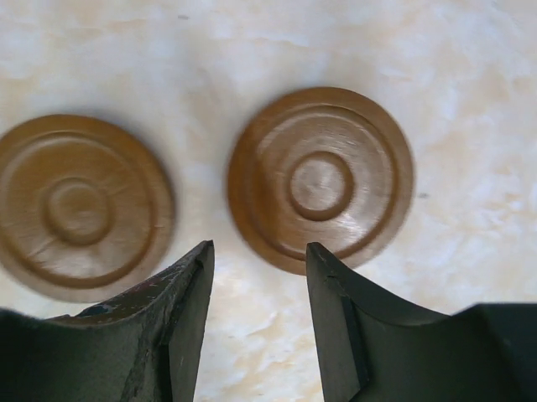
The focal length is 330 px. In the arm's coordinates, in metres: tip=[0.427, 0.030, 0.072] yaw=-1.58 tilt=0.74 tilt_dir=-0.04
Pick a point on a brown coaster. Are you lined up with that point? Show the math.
Brown coaster: pixel (321, 172)
Going straight down, the gripper lands at: (259, 228)
Offset right in the picture ≈ 0.037 m
Offset up in the picture ≈ 0.032 m
Picture right, in the arm's axes = (cos(yaw), sin(yaw)) = (cos(-1.58), sin(-1.58)) = (-0.009, -1.000)
Picture up, in the arm's axes = (-sin(yaw), cos(yaw)) = (1.000, -0.009)
Move = offset right × picture right + offset up × picture up = 0.037 × (-0.009, -1.000) + 0.032 × (1.000, -0.009) = (0.032, -0.037) m
Goal = tip + move = (0.427, 0.030) + (0.032, -0.037) = (0.459, -0.007) m
Distance to move = √(0.032² + (-0.037)²) = 0.049 m
Lined up (within 0.02 m)? 0.049 ≥ 0.02, so no
